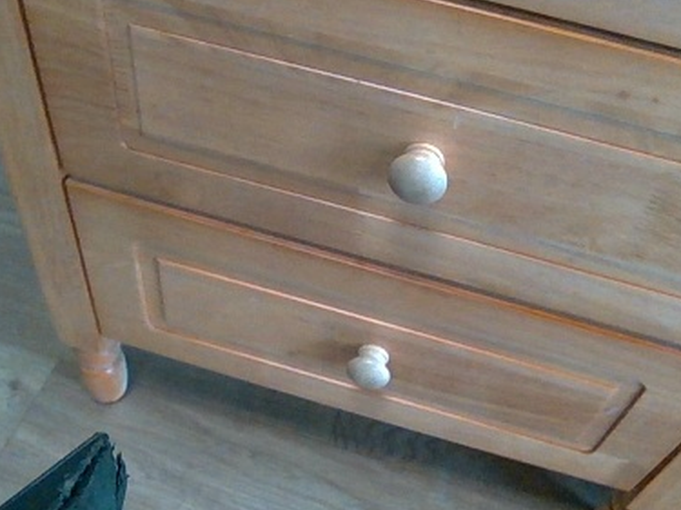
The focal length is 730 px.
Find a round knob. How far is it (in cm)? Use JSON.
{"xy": [420, 167], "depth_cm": 29.8}
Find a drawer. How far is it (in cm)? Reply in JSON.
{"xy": [516, 382], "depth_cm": 41.4}
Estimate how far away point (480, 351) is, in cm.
40.2
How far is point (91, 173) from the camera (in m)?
0.371
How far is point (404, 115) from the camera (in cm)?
30.1
